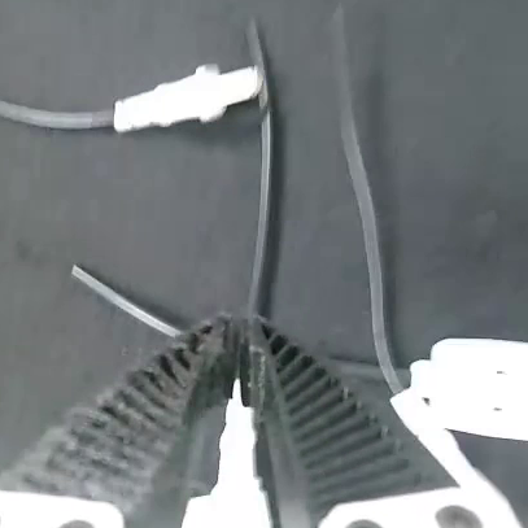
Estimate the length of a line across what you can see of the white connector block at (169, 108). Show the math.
True size ≈ 5.6 cm
Edge pixels: (118, 130), (258, 71)
Size in the image = √((258 − 118)² + (130 − 71)²) = 152 px
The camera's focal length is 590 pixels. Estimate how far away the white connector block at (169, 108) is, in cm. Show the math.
Distance = focal length × true size ÷ size in the image = 590 × 5.6 ÷ 152 = 21.7 cm
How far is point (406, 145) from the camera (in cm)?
21.3
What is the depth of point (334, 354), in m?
0.212
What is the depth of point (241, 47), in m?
0.217
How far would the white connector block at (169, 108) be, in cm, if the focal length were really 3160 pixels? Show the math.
Distance = focal length × true size ÷ size in the image = 3160 × 5.6 ÷ 152 = 116.4 cm
